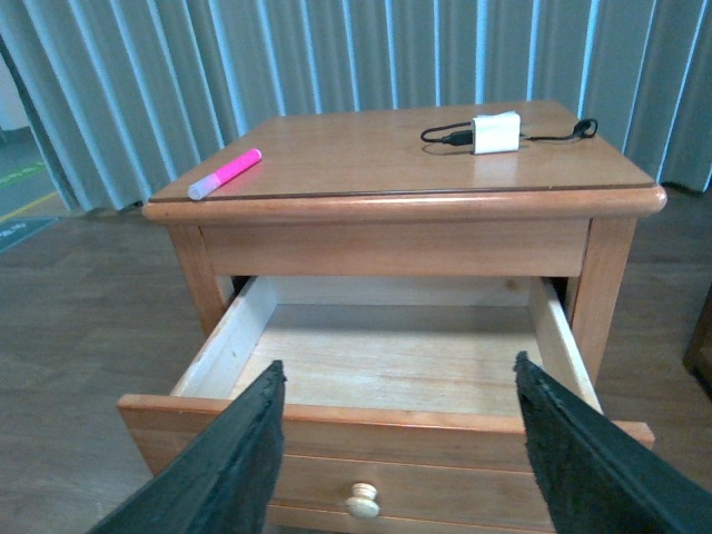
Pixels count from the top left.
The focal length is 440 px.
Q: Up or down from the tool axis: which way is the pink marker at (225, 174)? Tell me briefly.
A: It's down.
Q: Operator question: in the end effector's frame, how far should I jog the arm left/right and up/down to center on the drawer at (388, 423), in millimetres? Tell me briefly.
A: Move the gripper 13 millimetres right and 164 millimetres down.
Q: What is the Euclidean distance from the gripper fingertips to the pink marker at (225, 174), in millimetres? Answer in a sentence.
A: The pink marker at (225, 174) is located 419 millimetres from the end effector's fingertips.
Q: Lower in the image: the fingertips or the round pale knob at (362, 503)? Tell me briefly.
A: The round pale knob at (362, 503) is lower in the image.
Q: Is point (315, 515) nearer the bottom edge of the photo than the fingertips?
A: Yes.
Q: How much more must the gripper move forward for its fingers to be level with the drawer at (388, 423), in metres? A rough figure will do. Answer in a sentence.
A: To be level with the drawer at (388, 423), the gripper must still advance 0.13 metres.
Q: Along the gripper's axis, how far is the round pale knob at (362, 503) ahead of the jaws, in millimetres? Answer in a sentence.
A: For the fingertips to be even with the round pale knob at (362, 503), the arm must advance 114 millimetres.
